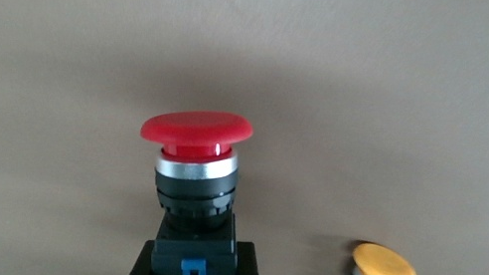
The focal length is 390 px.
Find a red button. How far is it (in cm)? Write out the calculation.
Location: (201, 137)
Opposite edges: (142, 137), (248, 137)
Apparent span = 248 - 142 = 106 px
Actual span ≈ 3.6 cm
Distance from the camera = focal length · actual span / apparent span = 390 · 3.6 / 106 = 13.2 cm
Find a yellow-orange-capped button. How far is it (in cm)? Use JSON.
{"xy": [382, 266], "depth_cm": 23.5}
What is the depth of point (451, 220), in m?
0.251
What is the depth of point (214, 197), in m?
0.130
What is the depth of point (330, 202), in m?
0.250
